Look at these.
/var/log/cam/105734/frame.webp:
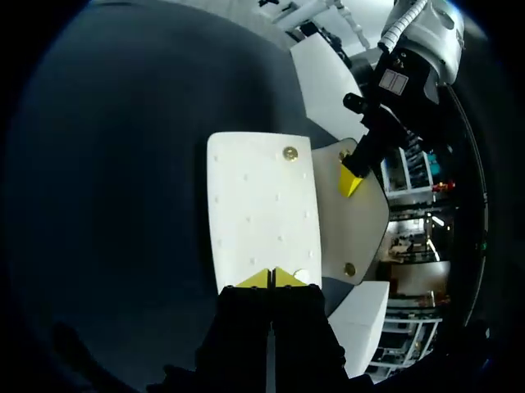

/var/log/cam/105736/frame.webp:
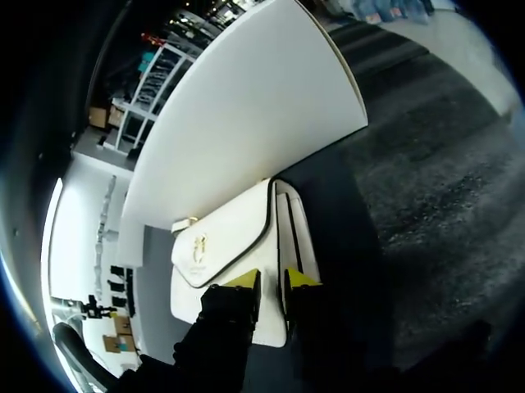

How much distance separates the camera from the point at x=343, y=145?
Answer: 0.160 m
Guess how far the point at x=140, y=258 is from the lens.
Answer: 0.651 m
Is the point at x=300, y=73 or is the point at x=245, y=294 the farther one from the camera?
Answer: the point at x=300, y=73
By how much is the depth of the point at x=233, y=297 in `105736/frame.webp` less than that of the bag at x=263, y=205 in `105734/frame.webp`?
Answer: 0.111 m
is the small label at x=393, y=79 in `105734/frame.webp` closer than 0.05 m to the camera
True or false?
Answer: false
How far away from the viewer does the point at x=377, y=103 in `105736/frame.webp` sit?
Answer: 0.140 m
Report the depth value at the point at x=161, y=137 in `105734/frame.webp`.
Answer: 0.180 m
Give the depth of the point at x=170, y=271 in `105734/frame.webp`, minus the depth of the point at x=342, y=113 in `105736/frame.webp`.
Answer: 0.034 m
